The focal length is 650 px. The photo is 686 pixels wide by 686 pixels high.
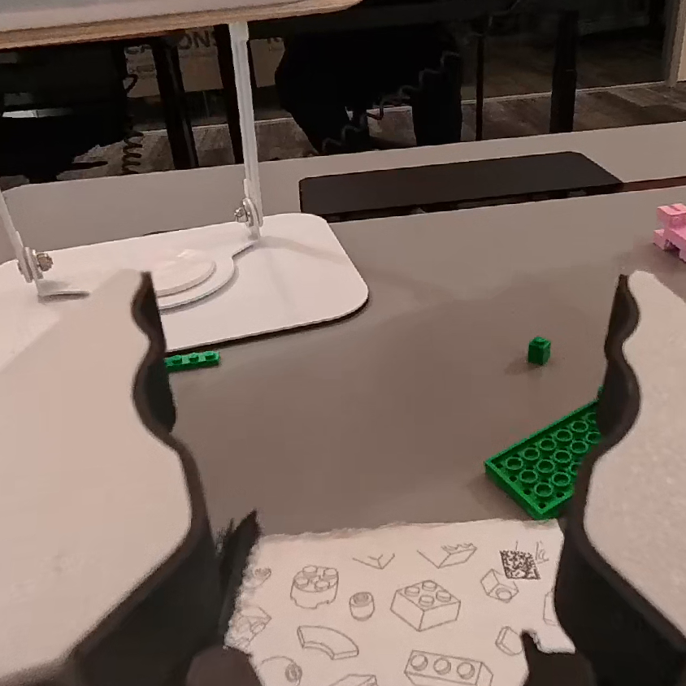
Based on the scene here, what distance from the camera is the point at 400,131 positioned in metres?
3.10

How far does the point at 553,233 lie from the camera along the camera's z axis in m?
0.43

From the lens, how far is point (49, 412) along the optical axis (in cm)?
9.1

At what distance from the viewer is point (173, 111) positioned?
1.94m

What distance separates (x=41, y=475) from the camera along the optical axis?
8.2cm

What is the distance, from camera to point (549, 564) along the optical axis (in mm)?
209

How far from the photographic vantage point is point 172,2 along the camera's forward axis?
0.31 m

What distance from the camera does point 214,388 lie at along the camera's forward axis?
0.31m

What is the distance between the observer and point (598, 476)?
0.256 ft
